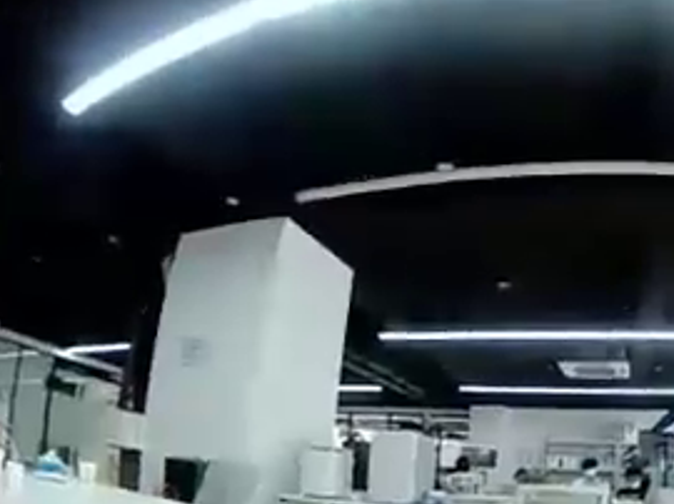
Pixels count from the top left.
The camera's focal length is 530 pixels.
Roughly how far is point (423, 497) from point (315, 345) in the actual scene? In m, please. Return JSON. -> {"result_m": 1.51}
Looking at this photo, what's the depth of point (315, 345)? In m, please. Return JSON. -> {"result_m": 3.78}
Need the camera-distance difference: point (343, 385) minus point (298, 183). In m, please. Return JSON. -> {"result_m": 2.03}
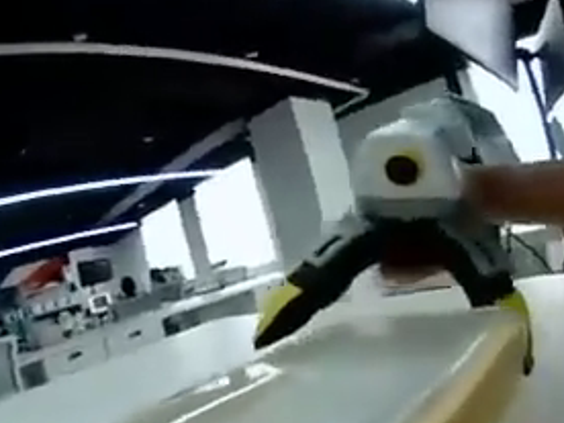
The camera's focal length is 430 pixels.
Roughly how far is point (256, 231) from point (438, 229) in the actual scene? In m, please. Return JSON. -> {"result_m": 5.12}
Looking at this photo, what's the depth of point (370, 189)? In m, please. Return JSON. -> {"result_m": 0.30}
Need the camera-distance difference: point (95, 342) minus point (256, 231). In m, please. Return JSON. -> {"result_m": -3.09}
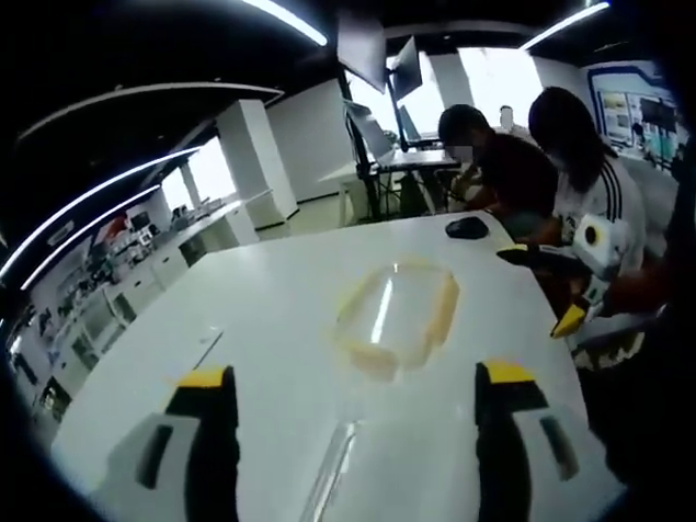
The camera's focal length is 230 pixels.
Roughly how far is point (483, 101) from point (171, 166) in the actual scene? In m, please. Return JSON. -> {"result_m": 7.66}
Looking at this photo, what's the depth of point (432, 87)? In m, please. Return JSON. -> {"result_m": 3.33}
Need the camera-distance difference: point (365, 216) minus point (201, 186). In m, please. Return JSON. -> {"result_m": -2.12}
